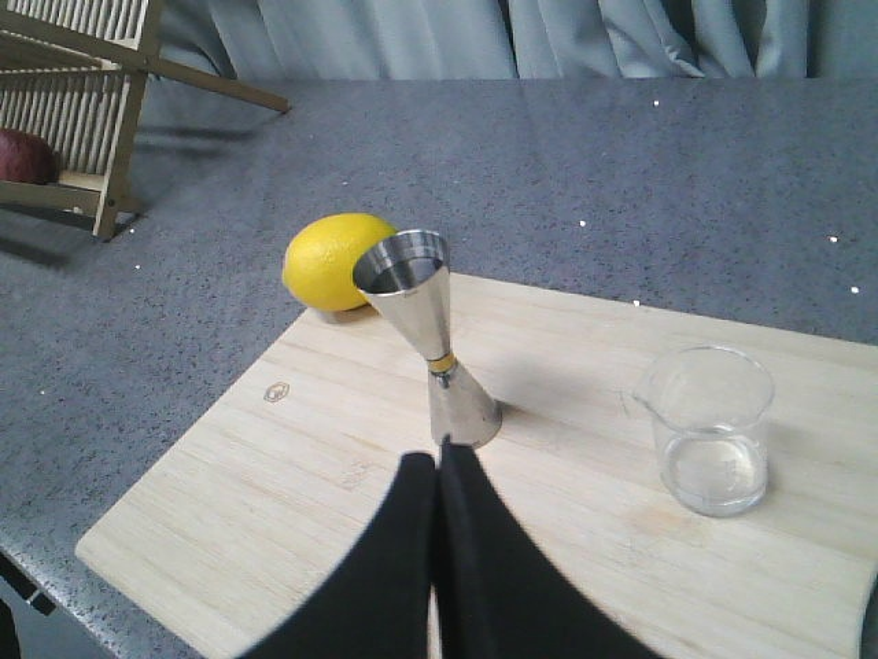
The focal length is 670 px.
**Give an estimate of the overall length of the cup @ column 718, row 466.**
0.075 metres.

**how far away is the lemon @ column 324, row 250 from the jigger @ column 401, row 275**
0.136 metres.

